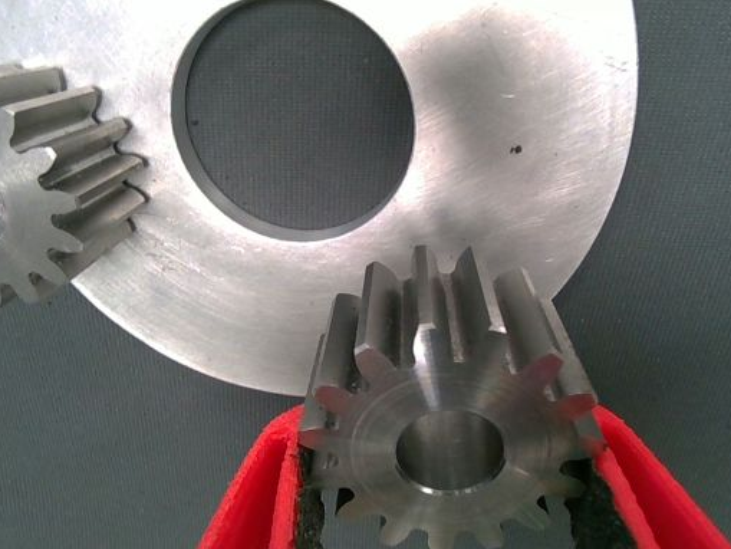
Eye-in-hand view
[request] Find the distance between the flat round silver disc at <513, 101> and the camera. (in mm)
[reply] 106 millimetres
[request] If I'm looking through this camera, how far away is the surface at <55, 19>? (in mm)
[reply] 108 millimetres
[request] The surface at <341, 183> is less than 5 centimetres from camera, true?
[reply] no
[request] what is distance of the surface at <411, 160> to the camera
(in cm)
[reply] 11.3 centimetres
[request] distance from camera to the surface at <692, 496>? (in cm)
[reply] 15.3 centimetres
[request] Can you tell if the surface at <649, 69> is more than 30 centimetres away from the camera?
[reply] no
